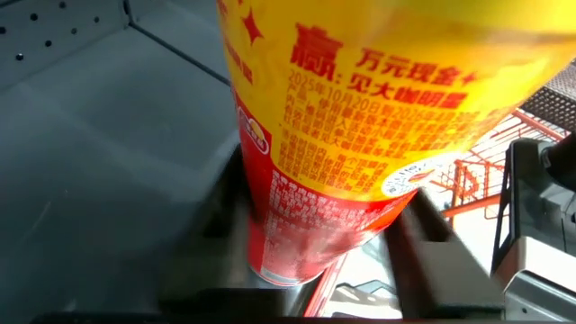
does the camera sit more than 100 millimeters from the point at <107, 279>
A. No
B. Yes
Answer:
B.
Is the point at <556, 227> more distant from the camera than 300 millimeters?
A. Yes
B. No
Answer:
A.
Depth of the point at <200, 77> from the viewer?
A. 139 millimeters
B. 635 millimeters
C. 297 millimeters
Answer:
C.
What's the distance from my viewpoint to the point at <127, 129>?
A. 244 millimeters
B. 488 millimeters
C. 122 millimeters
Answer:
A.
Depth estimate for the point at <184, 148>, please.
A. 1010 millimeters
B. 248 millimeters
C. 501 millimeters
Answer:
B.
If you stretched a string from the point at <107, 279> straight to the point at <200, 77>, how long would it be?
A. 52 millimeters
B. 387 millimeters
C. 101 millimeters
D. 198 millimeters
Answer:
D.
